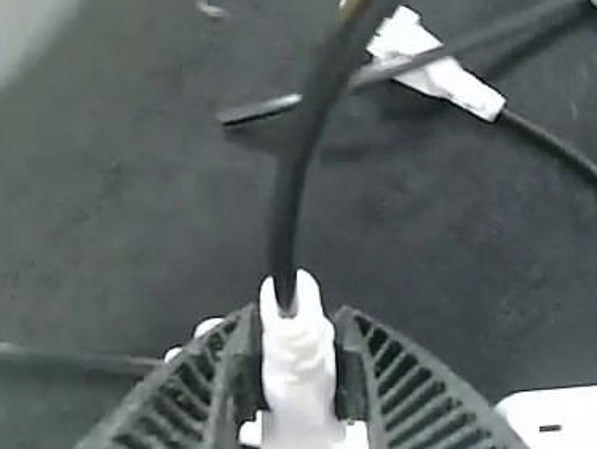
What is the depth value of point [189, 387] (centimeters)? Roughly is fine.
Point [189, 387] is at a depth of 11 cm.
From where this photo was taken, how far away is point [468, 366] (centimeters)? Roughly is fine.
Point [468, 366] appears at a camera distance of 19 cm.
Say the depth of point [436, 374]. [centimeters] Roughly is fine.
Point [436, 374] is at a depth of 11 cm.
